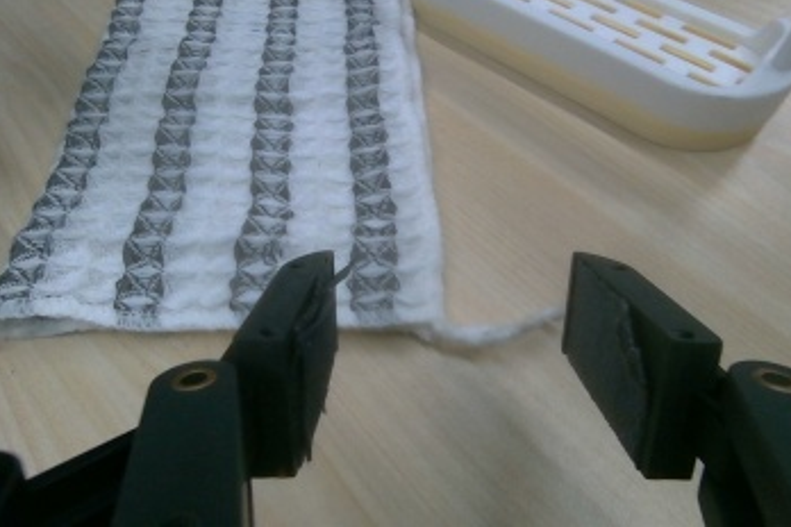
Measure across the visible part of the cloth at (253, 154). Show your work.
True size ≈ 13.4 cm
Edges: (55, 160), (428, 150)
Size in pixels = √((428 − 55)² + (160 − 150)²) = 373 px
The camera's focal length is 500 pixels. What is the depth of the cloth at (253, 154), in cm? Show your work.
Depth = focal length × true size ÷ size in pixels = 500 × 13.4 ÷ 373 = 18.0 cm
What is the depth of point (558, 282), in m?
0.153
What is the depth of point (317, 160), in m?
0.176
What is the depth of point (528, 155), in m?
0.181
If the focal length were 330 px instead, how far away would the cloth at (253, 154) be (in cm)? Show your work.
Depth = focal length × true size ÷ size in pixels = 330 × 13.4 ÷ 373 = 11.9 cm
